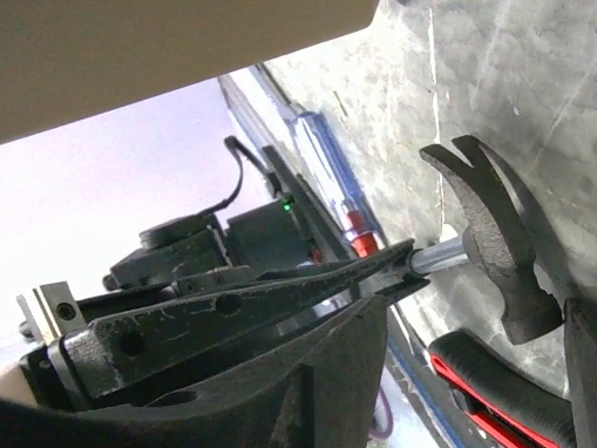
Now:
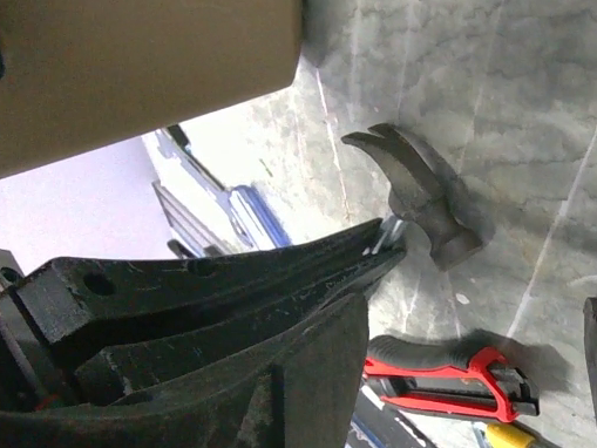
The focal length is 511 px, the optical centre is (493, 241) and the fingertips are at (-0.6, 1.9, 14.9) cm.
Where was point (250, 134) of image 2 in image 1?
[326, 60]
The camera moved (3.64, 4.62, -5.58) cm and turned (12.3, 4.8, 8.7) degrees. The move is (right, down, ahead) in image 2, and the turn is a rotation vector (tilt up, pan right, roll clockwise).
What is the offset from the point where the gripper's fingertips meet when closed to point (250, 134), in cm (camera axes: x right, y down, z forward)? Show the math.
Same point in image 1: (326, 60)
Lens distortion: small
Without the rotation = (326, 60) rotated by (-12.3, -4.8, -8.7) degrees = (269, 202)
Disparity in y = 202 − 134 = 68 px
Pixels from centre = 202 − 241 = -39 px
Depth = (focal length × move down − pixels from centre × move ahead) / disparity = (511 × 4.62 − (-39) × (-5.58)) / 68 = (2360.82 − 217.62) / 68 = 2143.2 / 68 = 31.5 cm
Right of the camera ≈ -15.1 cm
Down from the camera ≈ -6.7 cm
Offset = (right, down, depth) − fingertips = (-15.1, -6.7, 31.5) − (-0.6, 1.9, 14.9) = (-14.5, -8.6, 16.6) cm
Is that point where the fingertips would close? no
